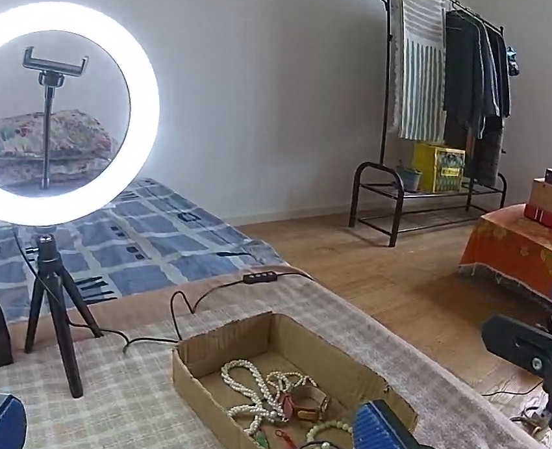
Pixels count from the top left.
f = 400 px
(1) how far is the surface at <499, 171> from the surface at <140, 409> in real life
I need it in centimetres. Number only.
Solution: 320.9
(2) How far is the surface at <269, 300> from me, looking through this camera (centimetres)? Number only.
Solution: 69.7
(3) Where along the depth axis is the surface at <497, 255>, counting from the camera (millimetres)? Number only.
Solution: 1605
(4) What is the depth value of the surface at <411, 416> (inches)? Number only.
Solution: 14.9
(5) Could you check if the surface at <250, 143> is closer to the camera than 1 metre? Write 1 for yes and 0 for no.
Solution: 0
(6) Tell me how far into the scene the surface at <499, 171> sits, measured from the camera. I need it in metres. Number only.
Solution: 2.850
